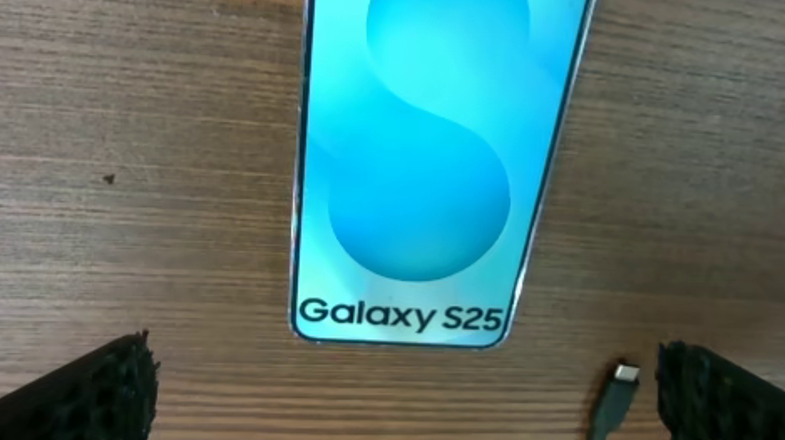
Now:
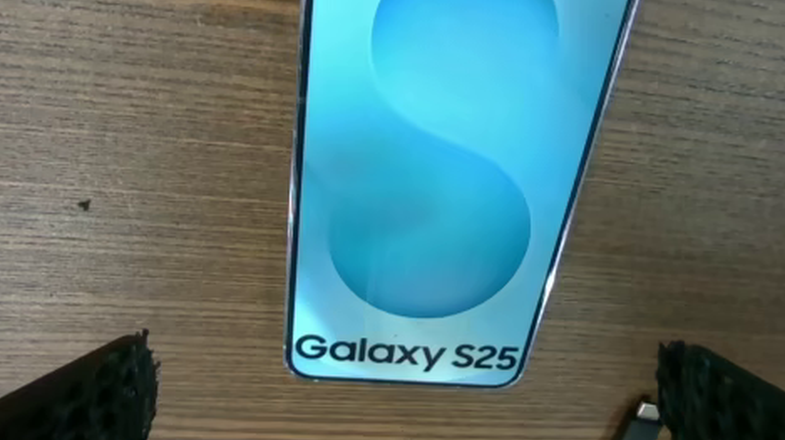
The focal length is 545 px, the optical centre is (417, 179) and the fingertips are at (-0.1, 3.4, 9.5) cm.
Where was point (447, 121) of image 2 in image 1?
[434, 98]
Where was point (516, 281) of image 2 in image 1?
[499, 246]
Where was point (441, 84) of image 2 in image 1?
[428, 65]
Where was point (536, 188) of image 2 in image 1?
[514, 158]
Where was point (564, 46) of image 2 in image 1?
[534, 30]
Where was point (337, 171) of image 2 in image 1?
[337, 144]
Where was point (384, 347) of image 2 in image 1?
[380, 309]
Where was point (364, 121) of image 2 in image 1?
[361, 99]
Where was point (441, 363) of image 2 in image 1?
[432, 325]
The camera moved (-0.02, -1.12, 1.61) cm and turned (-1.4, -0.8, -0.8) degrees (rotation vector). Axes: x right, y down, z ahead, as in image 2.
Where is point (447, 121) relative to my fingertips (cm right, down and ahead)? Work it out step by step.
Match in image 1: (434, 98)
Lens distortion: small
Without the rotation = (434, 98) rotated by (1.4, 0.8, 0.8) degrees = (443, 85)
Shift in y = 85 − 121 = -36 px
Pixels from centre = 85 − 179 = -94 px
Depth = (focal length × move down − pixels from centre × move ahead) / shift = (545 × (-1.12) − (-94) × 1.61) / (-36) = (-610.4 − (-151.34)) / (-36) = -459.06 / (-36) = 12.8 cm
Right of the camera = (x − centre x) × depth / focal length = (447 − 417) × 12.8 / 545 = 0.7 cm
Down from the camera = (y − centre y) × depth / focal length = (121 − 179) × 12.8 / 545 = -1.4 cm
From the fingertips = (right, down, depth) − fingertips = (0.7, -1.4, 12.8) − (-0.1, 3.4, 9.5) = (0.8, -4.8, 3.3) cm
Between the fingers? no
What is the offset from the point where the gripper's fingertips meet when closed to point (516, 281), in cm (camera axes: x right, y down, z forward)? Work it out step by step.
Match in image 1: (499, 246)
Lens distortion: small
Without the rotation = (499, 246) rotated by (1.4, 0.8, 0.8) degrees = (506, 234)
Shift in y = 234 − 281 = -47 px
Pixels from centre = 234 − 179 = 55 px
Depth = (focal length × move down − pixels from centre × move ahead) / shift = (545 × (-1.12) − 55 × 1.61) / (-47) = (-610.4 − 88.55) / (-47) = -698.95 / (-47) = 14.9 cm
Right of the camera = (x − centre x) × depth / focal length = (516 − 417) × 14.9 / 545 = 2.7 cm
Down from the camera = (y − centre y) × depth / focal length = (281 − 179) × 14.9 / 545 = 2.8 cm
From the fingertips = (right, down, depth) − fingertips = (2.7, 2.8, 14.9) − (-0.1, 3.4, 9.5) = (2.8, -0.6, 5.4) cm
Between the fingers? no
